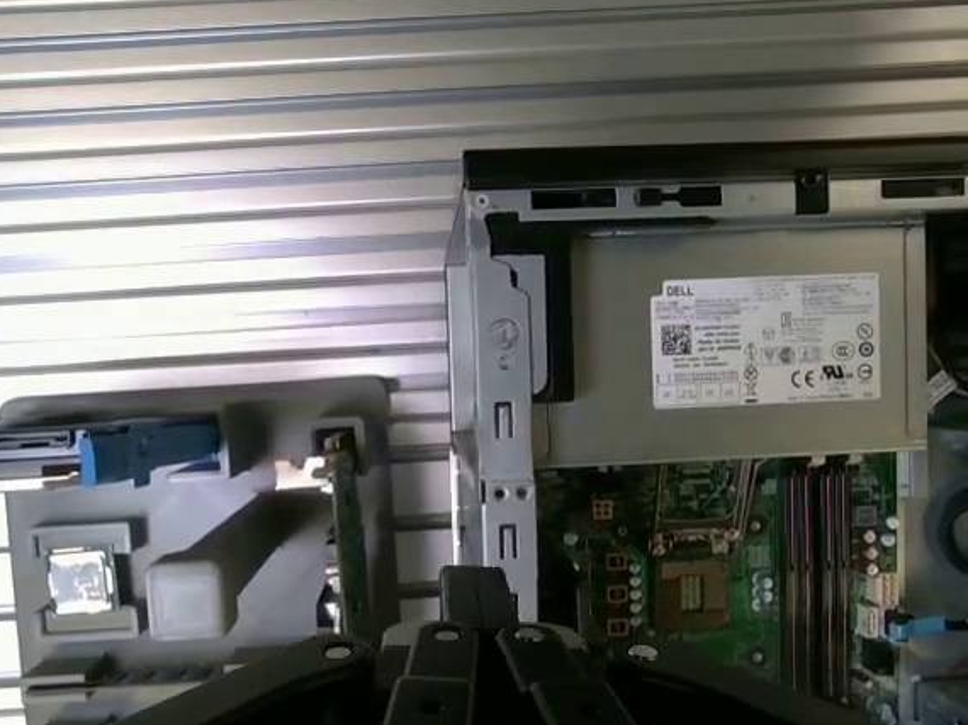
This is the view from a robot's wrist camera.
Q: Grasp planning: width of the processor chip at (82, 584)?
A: 36 mm
